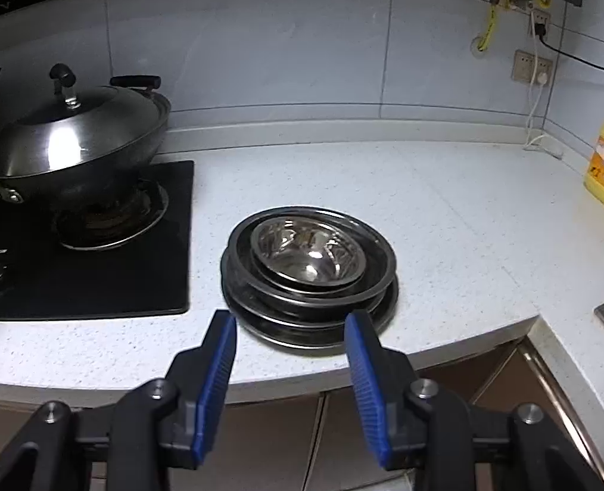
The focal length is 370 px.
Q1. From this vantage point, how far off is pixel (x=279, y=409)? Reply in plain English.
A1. About 416 mm.

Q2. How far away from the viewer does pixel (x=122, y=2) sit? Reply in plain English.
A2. Approximately 529 mm.

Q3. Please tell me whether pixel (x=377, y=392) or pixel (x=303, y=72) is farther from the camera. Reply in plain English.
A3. That's pixel (x=303, y=72).

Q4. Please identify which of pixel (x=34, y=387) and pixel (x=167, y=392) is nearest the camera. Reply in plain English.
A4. Should be pixel (x=167, y=392).

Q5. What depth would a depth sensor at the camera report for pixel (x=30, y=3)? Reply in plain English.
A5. It's about 430 mm away.

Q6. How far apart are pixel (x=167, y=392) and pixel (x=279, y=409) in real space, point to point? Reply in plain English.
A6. My estimate is 377 mm.

